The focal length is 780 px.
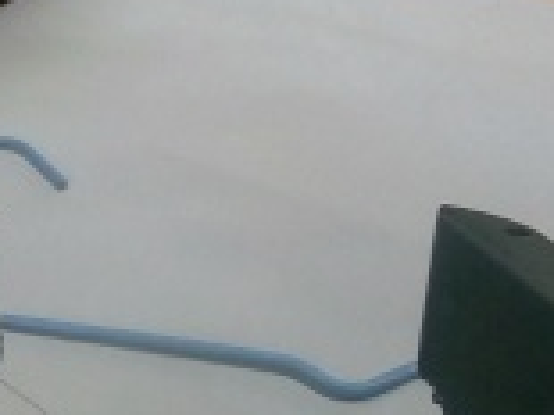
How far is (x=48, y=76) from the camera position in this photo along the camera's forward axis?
37.3cm

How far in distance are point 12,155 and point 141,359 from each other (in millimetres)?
129

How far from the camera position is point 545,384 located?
83 mm

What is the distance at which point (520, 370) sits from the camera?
8.8 cm

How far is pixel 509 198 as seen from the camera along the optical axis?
300mm

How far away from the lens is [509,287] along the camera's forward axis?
0.295ft

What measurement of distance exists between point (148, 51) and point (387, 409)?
0.730 feet

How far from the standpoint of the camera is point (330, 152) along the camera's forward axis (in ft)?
1.060

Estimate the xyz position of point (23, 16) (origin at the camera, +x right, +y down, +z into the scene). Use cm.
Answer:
(-14.0, -10.7, 41.6)

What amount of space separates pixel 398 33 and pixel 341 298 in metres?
0.161

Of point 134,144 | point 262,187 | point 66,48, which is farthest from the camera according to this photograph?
point 66,48

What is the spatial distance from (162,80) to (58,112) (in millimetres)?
51

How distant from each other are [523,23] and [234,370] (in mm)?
226

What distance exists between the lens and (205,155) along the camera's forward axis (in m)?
0.325

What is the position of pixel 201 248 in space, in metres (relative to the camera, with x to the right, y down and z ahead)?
(-0.028, 0.015, 0.287)

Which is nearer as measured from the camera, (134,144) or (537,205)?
(537,205)

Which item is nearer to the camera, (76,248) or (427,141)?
(76,248)

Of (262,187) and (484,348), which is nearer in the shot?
(484,348)

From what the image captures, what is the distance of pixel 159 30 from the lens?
0.396 meters

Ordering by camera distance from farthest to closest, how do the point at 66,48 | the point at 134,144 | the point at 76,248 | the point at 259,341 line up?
the point at 66,48 → the point at 134,144 → the point at 76,248 → the point at 259,341

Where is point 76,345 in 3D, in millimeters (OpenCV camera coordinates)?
(-68, 47, 258)

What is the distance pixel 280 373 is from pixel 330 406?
0.061ft

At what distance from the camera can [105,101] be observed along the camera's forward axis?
0.356m
